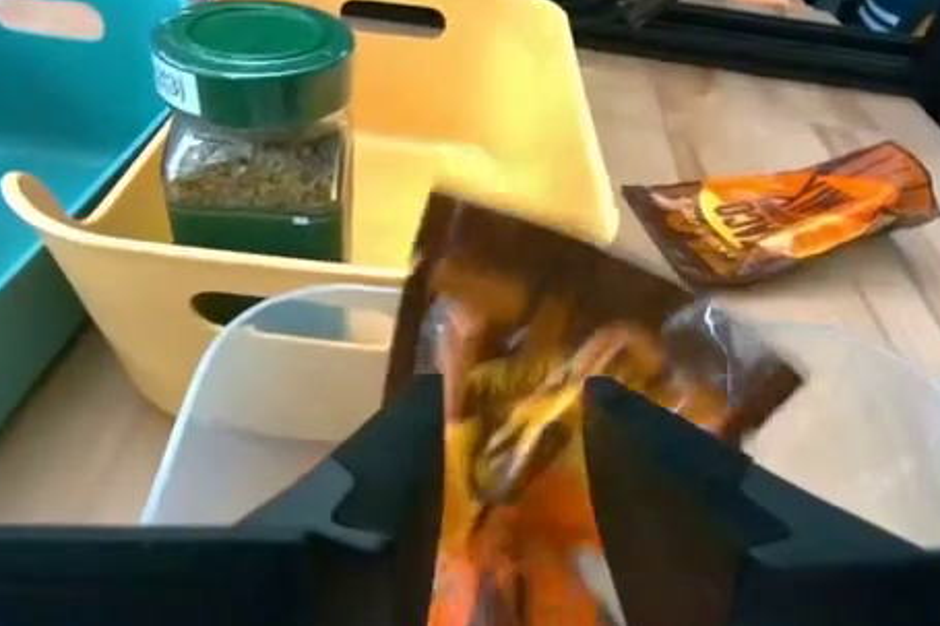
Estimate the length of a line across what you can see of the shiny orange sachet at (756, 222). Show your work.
Physical size ~ 11.7 cm
Edges: (655, 239), (932, 193)
Size in pixels = sqrt((932 - 655)**2 + (239 - 193)**2) = 281 px
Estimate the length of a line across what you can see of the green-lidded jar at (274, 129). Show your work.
Physical size ~ 3.9 cm
Edges: (172, 127), (347, 131)
Size in pixels = sqrt((347 - 172)**2 + (131 - 127)**2) = 175 px
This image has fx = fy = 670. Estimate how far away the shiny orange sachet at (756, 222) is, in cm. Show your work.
Depth = focal length * physical size / size in pixels = 670 * 11.7 / 281 = 27.9 cm
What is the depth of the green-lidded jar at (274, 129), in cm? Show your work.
Depth = focal length * physical size / size in pixels = 670 * 3.9 / 175 = 14.9 cm
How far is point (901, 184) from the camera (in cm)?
28.3
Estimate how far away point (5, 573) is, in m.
0.034
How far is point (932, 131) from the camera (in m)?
0.413
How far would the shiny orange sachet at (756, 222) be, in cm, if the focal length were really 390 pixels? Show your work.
Depth = focal length * physical size / size in pixels = 390 * 11.7 / 281 = 16.2 cm
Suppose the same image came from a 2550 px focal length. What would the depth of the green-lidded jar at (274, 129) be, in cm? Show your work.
Depth = focal length * physical size / size in pixels = 2550 * 3.9 / 175 = 56.8 cm
